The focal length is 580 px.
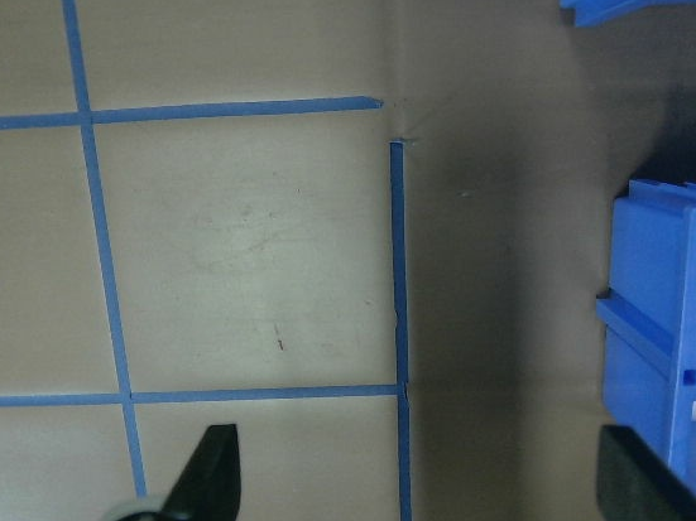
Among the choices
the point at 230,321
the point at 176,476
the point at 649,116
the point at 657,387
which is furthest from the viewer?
the point at 176,476

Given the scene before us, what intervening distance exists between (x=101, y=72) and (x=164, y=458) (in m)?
0.331

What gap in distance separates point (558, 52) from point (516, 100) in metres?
0.045

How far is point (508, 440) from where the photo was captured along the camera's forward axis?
505 mm

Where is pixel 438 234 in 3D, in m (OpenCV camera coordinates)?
(0.072, -0.021, 0.463)

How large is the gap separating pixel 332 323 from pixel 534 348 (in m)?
0.169

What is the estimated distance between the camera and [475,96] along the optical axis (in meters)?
0.436

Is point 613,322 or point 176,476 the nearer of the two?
point 613,322

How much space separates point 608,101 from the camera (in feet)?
1.416

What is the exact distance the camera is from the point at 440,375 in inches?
19.42

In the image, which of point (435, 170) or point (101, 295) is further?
point (101, 295)

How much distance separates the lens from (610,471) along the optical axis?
0.435ft

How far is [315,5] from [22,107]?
24.1 cm

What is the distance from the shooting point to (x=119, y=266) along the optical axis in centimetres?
48.5

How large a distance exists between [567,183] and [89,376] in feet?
1.410

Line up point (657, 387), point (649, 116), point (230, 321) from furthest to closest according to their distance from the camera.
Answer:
1. point (230, 321)
2. point (649, 116)
3. point (657, 387)

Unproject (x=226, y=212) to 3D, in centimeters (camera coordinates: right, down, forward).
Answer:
(-9.7, -3.8, 46.9)

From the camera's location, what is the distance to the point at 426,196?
0.456 metres

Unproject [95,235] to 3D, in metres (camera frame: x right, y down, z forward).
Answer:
(-0.205, -0.021, 0.479)

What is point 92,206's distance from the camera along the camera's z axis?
0.473 metres

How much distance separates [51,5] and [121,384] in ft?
1.011

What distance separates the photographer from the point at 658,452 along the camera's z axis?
386mm

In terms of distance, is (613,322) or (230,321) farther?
(230,321)
